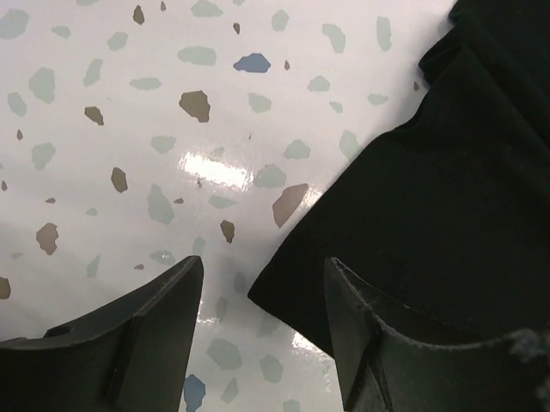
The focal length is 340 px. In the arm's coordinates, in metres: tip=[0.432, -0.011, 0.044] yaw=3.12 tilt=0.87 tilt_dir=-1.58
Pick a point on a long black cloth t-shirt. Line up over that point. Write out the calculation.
Long black cloth t-shirt: at (436, 215)
Where the gripper would land: (265, 255)
Gap right in the image ≈ 0.094 m
Gap up in the image ≈ 0.023 m
Image right, in the arm's axes = (cos(yaw), sin(yaw)) = (cos(3.12), sin(3.12)) = (-1.000, 0.022)
Image up, in the arm's axes = (-sin(yaw), cos(yaw)) = (-0.022, -1.000)
Move = gap right * image right + gap up * image up = 0.094 * (-1.000, 0.022) + 0.023 * (-0.022, -1.000) = (-0.095, -0.021) m
Goal = tip + move = (0.432, -0.011) + (-0.095, -0.021) = (0.337, -0.032) m
Length of the move = sqrt((-0.095)^2 + (-0.021)^2) = 0.097 m
Lined up to begin with (within 0.02 m)? 0.097 >= 0.02, so no
